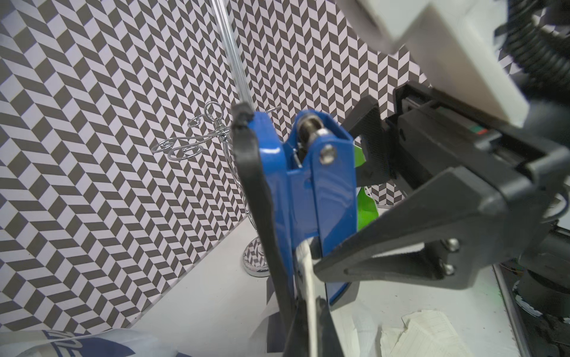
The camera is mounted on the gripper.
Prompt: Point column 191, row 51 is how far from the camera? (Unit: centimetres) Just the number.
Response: 55.8

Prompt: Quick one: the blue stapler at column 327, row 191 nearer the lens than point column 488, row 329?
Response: yep

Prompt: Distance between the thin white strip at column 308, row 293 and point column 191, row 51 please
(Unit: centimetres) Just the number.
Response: 70.2

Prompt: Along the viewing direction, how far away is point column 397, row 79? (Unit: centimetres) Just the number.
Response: 51.1

